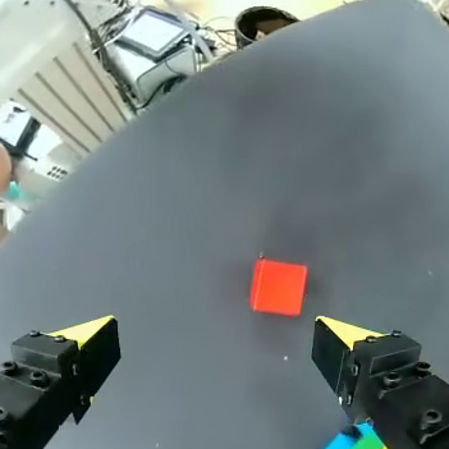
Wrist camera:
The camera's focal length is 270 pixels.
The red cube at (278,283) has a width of 3 cm.
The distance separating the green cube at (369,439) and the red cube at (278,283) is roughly 17 cm.
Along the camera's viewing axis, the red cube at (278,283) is 15 cm out.
